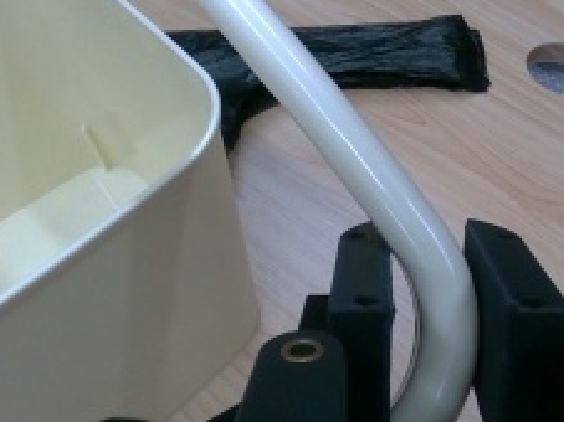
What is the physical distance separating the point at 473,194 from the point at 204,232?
18.3cm

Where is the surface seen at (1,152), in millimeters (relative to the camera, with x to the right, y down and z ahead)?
(-136, -28, 293)

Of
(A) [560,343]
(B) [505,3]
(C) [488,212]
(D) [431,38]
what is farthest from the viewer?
(B) [505,3]

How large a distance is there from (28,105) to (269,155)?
0.122 m

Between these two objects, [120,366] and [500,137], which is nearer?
[120,366]

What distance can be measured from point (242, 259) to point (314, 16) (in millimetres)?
242

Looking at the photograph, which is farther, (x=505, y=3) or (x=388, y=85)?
(x=505, y=3)

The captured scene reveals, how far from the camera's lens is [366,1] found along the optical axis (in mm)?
395

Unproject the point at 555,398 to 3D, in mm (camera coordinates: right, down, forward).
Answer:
(40, 27, 72)

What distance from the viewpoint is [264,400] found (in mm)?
63

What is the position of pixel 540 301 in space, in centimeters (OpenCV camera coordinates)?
(3.7, 1.3, 7.3)

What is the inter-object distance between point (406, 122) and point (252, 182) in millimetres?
102

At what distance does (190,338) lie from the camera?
0.690ft

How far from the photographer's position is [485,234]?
95 millimetres

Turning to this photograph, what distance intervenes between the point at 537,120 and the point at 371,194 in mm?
280

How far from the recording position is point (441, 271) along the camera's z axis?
0.085 meters

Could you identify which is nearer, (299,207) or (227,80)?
(299,207)

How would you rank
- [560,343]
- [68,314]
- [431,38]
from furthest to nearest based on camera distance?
[431,38] → [68,314] → [560,343]

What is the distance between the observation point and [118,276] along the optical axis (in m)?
0.153

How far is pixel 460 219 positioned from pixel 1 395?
225 millimetres

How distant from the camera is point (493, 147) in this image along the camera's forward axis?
314mm

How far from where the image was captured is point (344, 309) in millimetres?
75

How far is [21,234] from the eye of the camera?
12.21 inches
